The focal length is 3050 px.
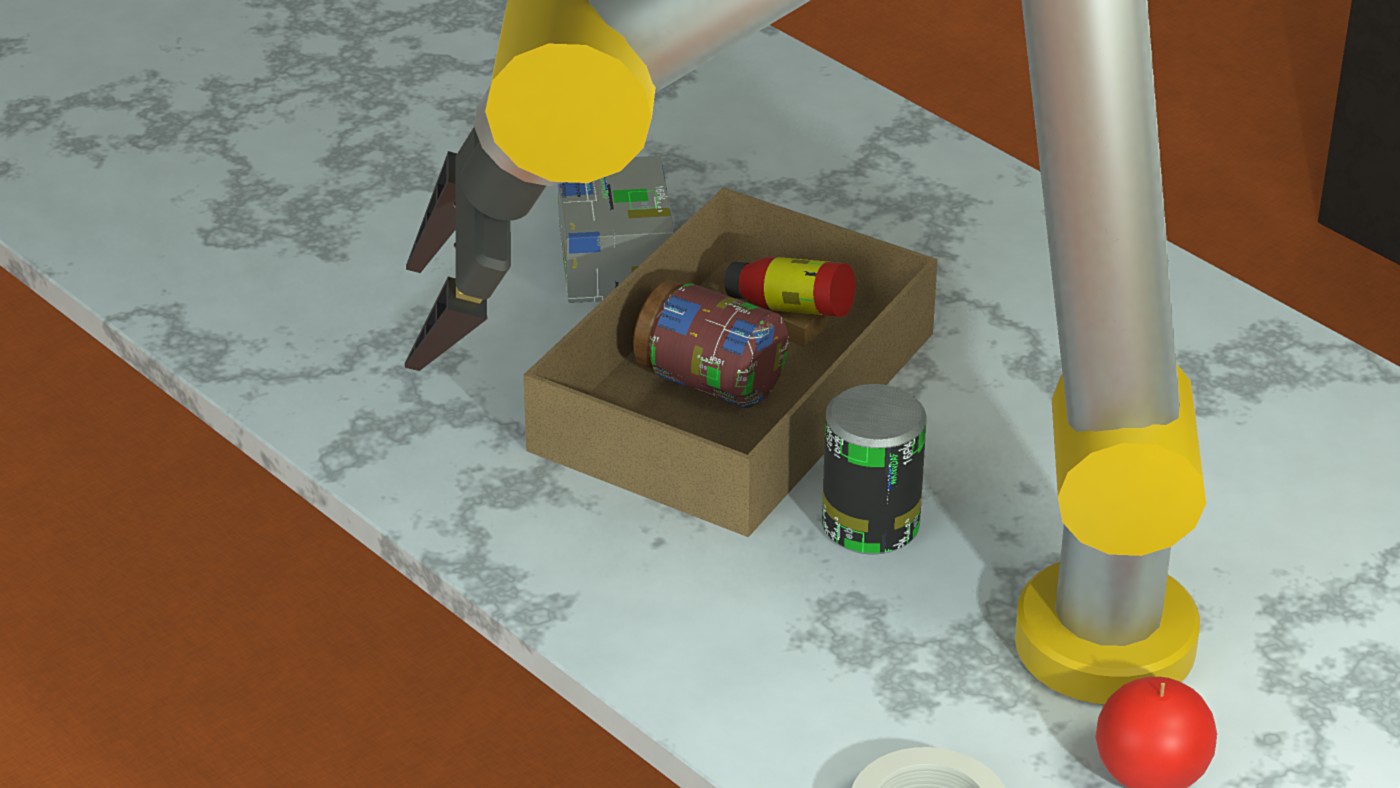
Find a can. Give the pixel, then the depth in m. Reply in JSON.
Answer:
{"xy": [873, 468], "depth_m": 2.225}

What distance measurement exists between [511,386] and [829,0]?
1.98m

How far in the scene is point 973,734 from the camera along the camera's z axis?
6.987ft

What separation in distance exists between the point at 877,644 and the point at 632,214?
1.614ft

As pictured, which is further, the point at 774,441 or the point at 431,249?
the point at 774,441

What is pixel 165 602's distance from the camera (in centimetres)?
330.4

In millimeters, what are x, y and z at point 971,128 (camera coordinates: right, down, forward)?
(361, -353, 4056)

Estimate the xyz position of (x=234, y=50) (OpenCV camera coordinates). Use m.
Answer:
(-0.434, -0.320, 2.847)

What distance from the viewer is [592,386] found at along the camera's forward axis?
2432 mm

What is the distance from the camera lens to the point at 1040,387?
2.44m

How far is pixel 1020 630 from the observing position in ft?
7.14

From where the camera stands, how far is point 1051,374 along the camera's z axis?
8.062ft

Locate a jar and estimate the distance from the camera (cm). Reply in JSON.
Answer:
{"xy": [711, 342], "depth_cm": 237.6}

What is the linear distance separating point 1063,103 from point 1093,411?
9.57 inches

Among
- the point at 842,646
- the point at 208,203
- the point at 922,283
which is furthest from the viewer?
the point at 208,203

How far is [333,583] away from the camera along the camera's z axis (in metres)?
3.33

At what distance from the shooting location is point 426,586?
2.28m

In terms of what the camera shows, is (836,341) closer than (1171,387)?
No

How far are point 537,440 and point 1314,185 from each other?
1.86 metres
